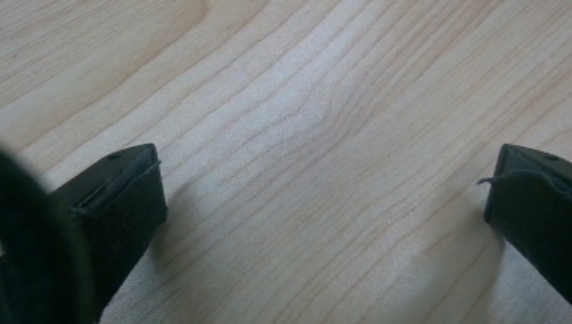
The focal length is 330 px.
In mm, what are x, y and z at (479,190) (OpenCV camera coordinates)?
(58, 9, 97)

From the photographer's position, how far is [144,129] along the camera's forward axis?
0.11m

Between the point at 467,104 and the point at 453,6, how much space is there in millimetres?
45

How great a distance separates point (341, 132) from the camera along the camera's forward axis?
10.6 cm

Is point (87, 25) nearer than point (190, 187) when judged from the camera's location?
No

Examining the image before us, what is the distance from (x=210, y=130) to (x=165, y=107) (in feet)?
0.06

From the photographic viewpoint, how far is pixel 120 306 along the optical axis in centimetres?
8.9

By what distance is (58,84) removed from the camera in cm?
11.7

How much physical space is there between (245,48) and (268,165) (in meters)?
0.05

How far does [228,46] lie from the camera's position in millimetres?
121

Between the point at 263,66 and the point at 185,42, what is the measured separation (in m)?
0.03

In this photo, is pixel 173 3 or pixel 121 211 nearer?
pixel 121 211

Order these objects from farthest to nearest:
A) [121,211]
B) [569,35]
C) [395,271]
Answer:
[569,35] > [395,271] > [121,211]

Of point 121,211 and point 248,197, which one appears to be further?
point 248,197

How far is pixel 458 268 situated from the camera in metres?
0.09

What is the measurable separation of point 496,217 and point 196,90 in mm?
99

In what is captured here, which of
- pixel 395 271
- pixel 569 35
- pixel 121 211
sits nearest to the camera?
pixel 121 211

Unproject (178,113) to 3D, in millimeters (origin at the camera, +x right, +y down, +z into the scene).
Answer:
(-35, -16, 111)

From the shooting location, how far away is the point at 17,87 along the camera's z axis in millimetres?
117

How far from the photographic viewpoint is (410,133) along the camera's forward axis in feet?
0.34

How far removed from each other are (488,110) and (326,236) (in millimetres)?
69

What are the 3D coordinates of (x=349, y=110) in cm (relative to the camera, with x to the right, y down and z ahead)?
(2.1, -1.7, 10.9)

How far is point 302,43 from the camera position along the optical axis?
0.12 metres
